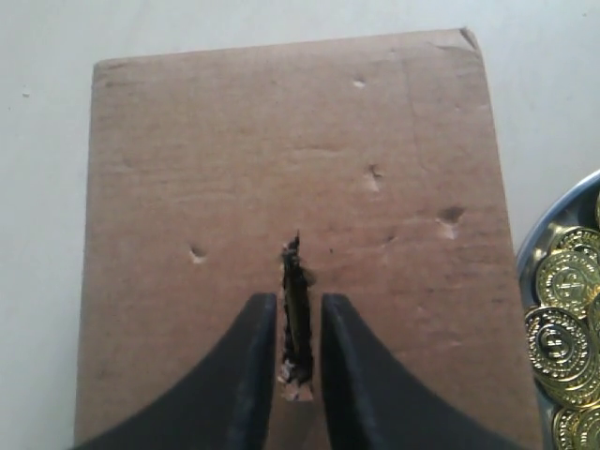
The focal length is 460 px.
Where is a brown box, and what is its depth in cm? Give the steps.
Location: (352, 142)
Edges: (87, 232), (510, 239)
Apparent span = √((510 − 87)² + (239 − 232)²) = 423 px
Physical span ≈ 13.5 cm
Distance from the camera = focal length × physical span ÷ apparent span = 460 × 13.5 ÷ 423 = 14.7 cm
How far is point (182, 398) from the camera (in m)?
0.070
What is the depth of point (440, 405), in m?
0.071
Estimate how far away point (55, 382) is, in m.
0.251
